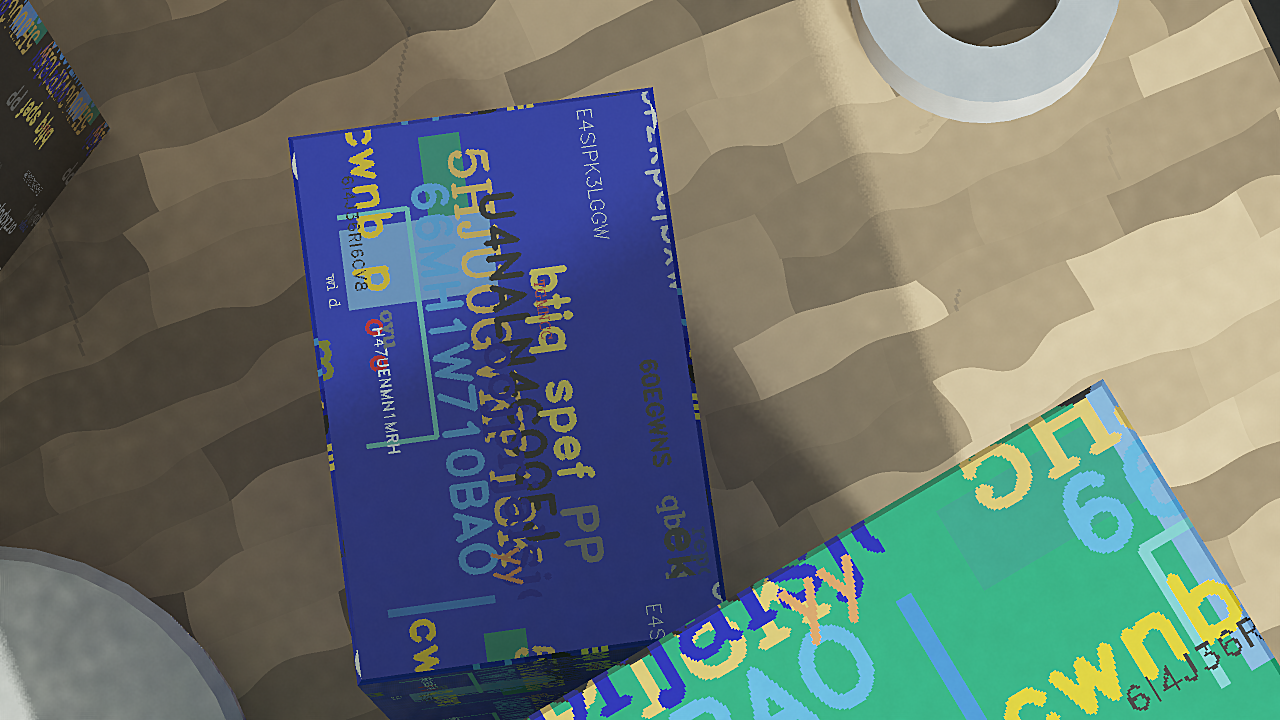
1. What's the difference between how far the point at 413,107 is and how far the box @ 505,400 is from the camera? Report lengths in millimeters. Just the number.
191
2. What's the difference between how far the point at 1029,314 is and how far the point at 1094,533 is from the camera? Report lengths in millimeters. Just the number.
306
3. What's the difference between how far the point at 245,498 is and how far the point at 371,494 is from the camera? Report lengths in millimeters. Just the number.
179
